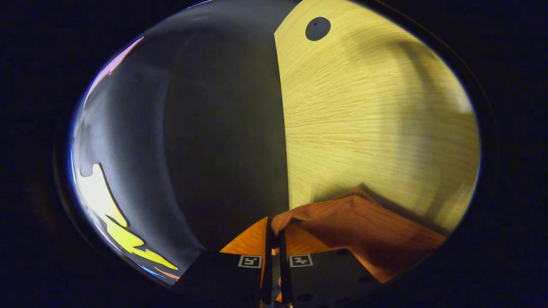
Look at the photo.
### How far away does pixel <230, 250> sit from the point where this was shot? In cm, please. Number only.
7.4

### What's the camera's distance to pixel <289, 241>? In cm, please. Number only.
8.6

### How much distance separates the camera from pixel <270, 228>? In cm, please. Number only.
11.3

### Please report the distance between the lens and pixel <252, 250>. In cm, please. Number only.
7.4

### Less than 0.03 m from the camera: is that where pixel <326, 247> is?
no

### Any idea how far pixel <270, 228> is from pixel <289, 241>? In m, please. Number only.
0.031

